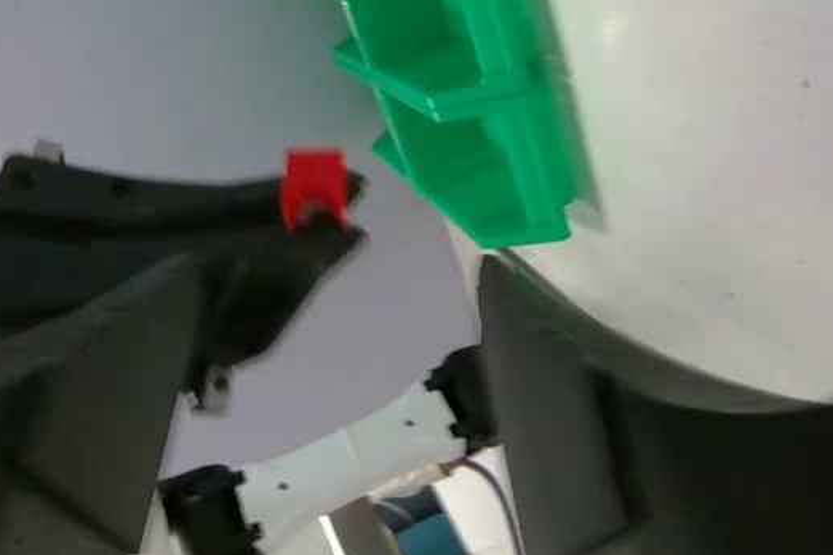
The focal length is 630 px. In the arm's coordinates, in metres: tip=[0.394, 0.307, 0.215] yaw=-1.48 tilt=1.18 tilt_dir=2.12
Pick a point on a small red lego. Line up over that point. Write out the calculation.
Small red lego: at (317, 183)
Spot straight below the gripper: right of the image
Offset right in the image ≈ -0.024 m
Offset up in the image ≈ -0.015 m
Image right, in the arm's axes = (cos(yaw), sin(yaw)) = (cos(-1.48), sin(-1.48)) = (0.091, -0.996)
Image up, in the arm's axes = (-sin(yaw), cos(yaw)) = (0.996, 0.091)
Move = offset right × image right + offset up × image up = -0.024 × (0.091, -0.996) + (-0.015) × (0.996, 0.091) = (-0.017, 0.023) m
Goal = tip + move = (0.394, 0.307) + (-0.017, 0.023) = (0.377, 0.330) m
Distance to move = √((-0.017)² + 0.023²) = 0.029 m
Lined up before the move (within 0.02 m)? 0.029 ≥ 0.02, so no
